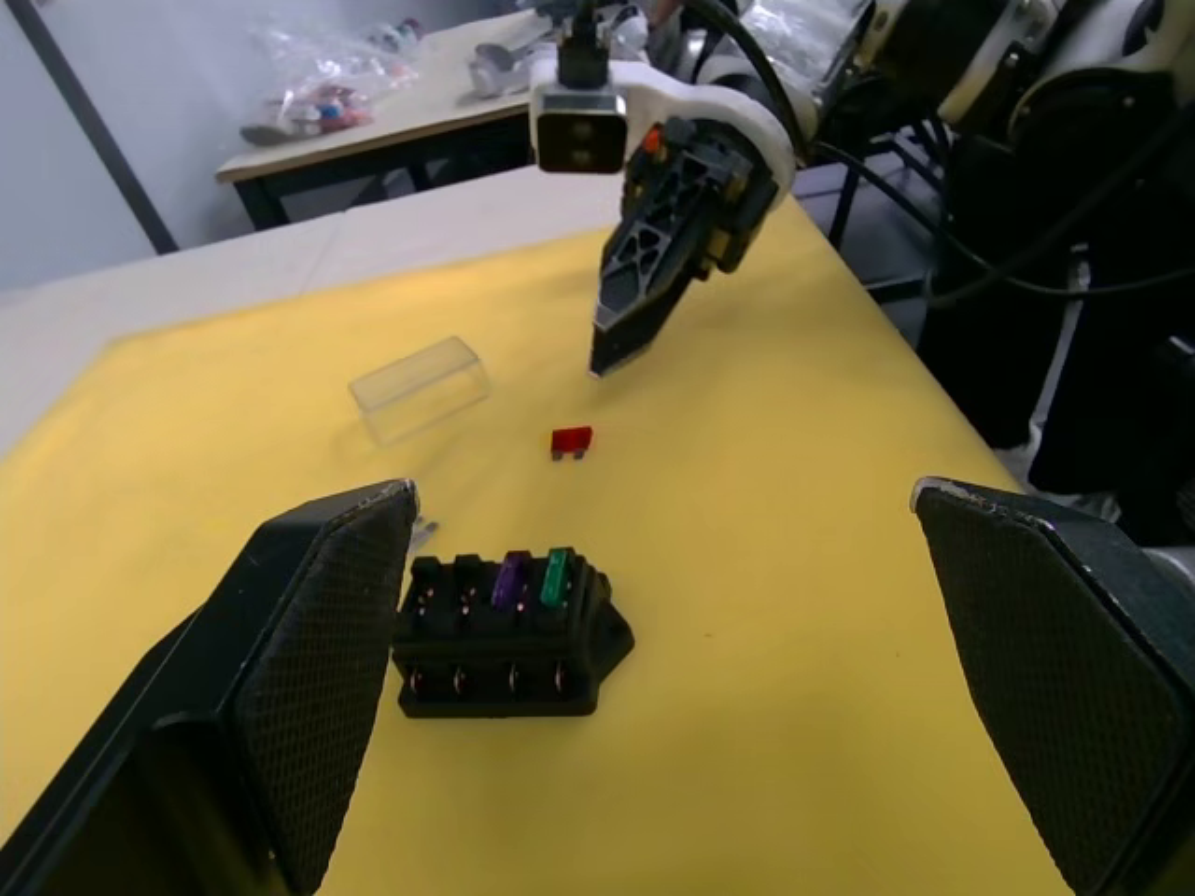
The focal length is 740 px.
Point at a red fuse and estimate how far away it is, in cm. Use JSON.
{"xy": [574, 443], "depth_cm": 31.3}
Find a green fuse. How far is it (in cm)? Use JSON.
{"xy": [553, 596], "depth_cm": 21.0}
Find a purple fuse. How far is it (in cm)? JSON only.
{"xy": [512, 577], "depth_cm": 22.3}
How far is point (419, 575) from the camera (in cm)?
23.6
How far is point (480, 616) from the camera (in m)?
0.217
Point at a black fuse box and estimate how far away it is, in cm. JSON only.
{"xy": [520, 635], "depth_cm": 20.8}
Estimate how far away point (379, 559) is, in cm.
8.8
